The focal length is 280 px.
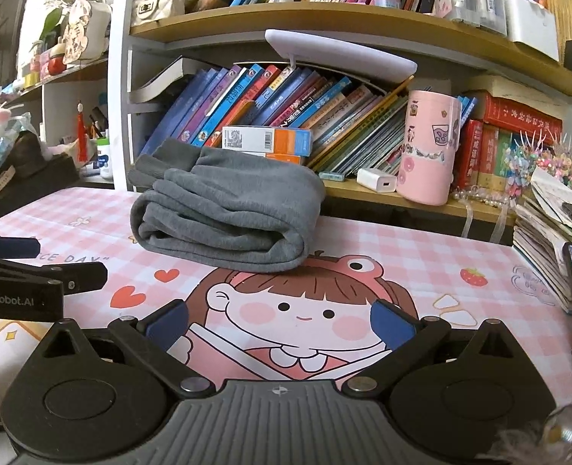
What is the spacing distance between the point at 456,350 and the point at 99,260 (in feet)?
1.06

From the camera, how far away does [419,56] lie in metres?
0.42

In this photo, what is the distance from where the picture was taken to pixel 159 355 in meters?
0.06

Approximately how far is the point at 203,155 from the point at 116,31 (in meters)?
0.35

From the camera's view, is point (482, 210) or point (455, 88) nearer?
point (482, 210)

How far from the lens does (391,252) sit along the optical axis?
1.064ft

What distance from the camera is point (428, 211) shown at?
408 mm

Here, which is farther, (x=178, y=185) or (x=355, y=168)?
(x=355, y=168)

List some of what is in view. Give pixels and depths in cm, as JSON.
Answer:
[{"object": "white charger", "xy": [377, 180], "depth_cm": 40.0}, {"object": "pink cylinder tin", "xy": [428, 148], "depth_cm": 34.6}, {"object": "mat", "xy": [363, 247], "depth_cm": 33.4}]

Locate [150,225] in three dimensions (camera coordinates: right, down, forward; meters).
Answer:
(-0.145, -0.007, 0.279)

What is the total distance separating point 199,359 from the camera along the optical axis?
16.9 centimetres

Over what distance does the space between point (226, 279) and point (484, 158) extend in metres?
0.52

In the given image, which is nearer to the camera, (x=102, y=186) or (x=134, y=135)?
(x=134, y=135)

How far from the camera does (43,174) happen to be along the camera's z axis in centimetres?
46.4

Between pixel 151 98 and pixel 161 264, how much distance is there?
0.37 metres

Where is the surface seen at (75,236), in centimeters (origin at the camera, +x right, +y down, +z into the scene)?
(-28.7, 0.4, 31.2)

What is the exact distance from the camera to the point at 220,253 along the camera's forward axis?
0.27 meters

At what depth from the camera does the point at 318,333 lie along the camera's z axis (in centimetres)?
20.0
